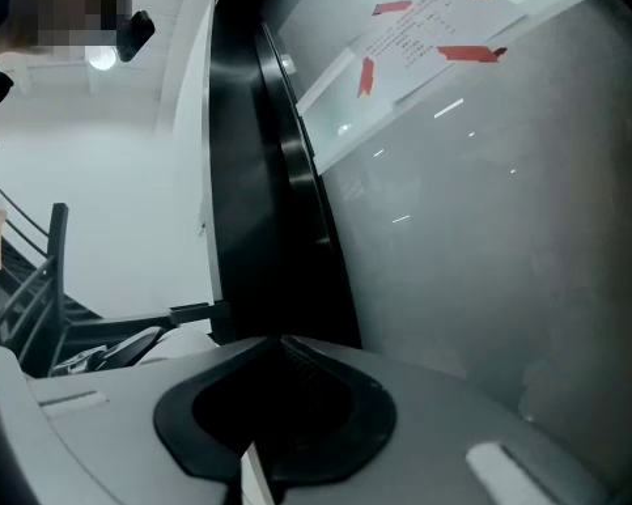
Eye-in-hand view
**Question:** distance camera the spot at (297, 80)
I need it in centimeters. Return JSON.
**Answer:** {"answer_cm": 46.3}

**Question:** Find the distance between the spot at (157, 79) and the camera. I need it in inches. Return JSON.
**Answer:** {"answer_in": 100.2}

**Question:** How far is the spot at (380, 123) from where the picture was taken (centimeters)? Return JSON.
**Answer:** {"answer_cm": 32.6}

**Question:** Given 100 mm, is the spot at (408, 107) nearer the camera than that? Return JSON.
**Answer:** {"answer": false}

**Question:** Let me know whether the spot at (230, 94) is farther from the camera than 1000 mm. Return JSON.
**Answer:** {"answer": false}

